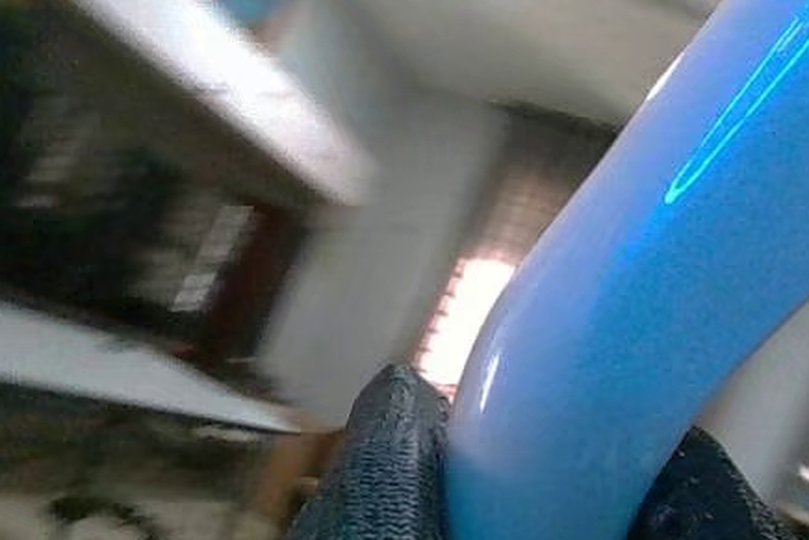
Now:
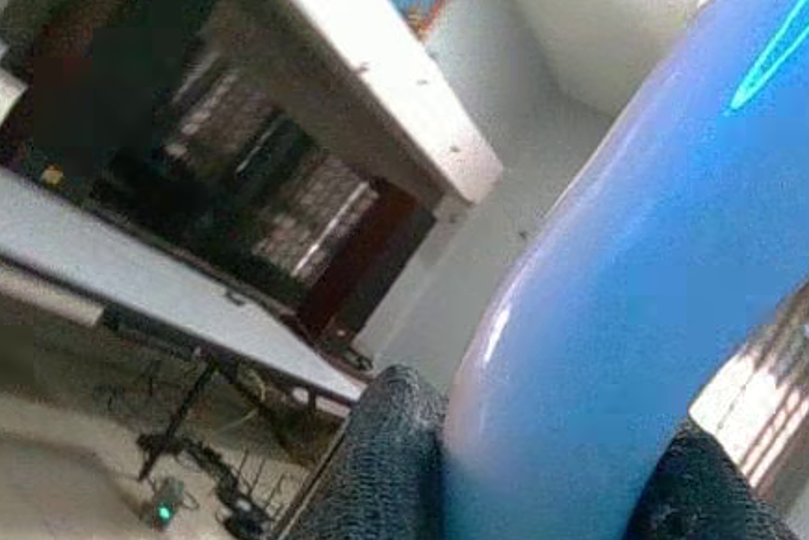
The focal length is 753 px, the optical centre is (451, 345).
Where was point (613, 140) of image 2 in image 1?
moved
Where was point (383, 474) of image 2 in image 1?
on the gripper
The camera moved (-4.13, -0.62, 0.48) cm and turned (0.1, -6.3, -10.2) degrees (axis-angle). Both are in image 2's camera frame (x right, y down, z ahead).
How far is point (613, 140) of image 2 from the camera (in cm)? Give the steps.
In image 1: it moved, so can't triangulate
Depth ≈ 7.5 cm
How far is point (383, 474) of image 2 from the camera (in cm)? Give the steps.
In image 1: it moves with the camera, so can't triangulate
Depth ≈ 7.0 cm
